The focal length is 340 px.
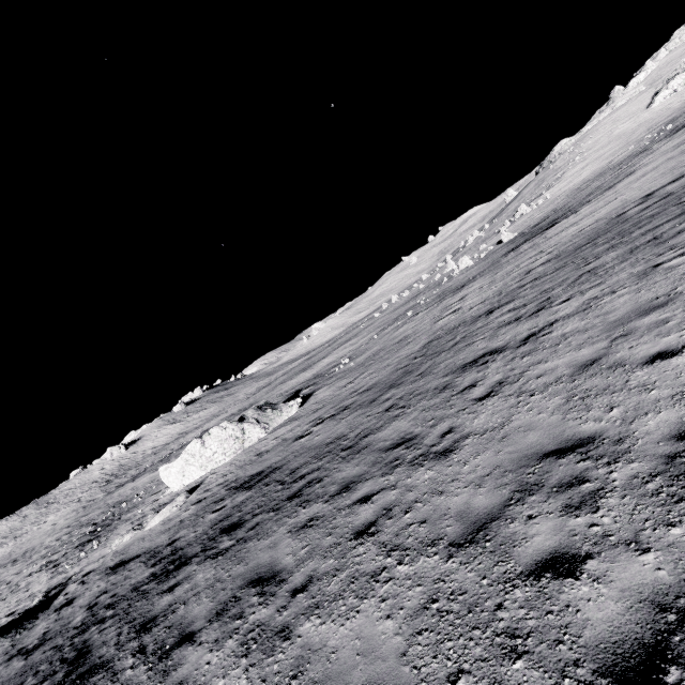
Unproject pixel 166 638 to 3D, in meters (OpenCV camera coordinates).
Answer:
(-3.40, 5.72, 6.62)

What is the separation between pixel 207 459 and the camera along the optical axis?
20781mm

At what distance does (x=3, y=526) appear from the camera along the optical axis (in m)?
59.2

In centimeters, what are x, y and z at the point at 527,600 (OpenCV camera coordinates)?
(182, 254, 337)

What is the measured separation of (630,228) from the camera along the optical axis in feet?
42.3

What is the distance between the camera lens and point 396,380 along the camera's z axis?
14.3 meters

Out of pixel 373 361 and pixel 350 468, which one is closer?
pixel 350 468

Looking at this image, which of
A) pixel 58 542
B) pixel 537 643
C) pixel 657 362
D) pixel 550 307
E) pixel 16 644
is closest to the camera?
pixel 537 643

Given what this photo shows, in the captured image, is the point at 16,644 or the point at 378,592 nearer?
the point at 378,592

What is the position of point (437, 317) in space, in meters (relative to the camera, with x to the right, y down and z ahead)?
(6.21, -1.65, 22.44)

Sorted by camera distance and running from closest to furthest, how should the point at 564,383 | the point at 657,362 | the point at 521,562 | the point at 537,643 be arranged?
the point at 537,643 < the point at 521,562 < the point at 657,362 < the point at 564,383

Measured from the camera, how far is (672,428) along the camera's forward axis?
4.21 metres

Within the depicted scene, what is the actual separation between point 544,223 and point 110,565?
42.2 m

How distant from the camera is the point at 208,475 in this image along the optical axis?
20078 millimetres

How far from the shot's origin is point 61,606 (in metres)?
13.0

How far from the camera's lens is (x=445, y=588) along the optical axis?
4.04 m

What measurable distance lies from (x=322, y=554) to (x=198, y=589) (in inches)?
149

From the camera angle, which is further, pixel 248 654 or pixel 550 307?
pixel 550 307

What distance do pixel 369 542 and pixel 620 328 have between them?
6562mm

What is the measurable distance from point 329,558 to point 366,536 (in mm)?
763

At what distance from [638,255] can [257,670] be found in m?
13.1

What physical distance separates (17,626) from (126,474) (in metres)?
49.8

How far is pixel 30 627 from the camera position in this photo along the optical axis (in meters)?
12.8
